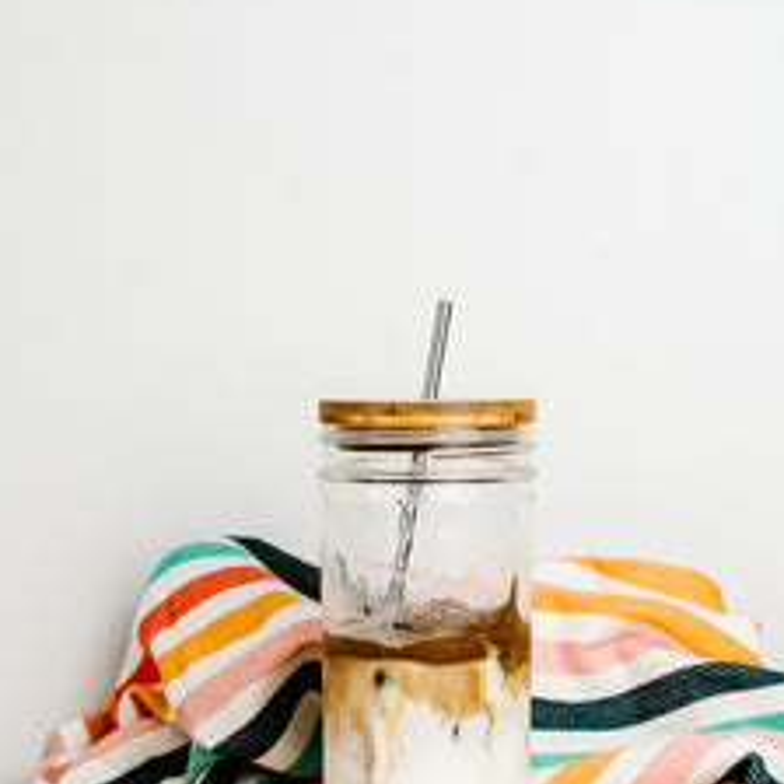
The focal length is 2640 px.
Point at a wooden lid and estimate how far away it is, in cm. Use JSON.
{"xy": [428, 414], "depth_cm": 102.7}
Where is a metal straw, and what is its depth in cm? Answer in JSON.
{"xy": [418, 467], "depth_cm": 105.2}
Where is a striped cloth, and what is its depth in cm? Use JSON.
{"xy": [596, 708], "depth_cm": 115.6}
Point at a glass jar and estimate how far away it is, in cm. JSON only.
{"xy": [425, 631], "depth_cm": 104.2}
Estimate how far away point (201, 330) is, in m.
1.232
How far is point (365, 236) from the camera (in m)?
1.231
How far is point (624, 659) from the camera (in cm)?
117.9
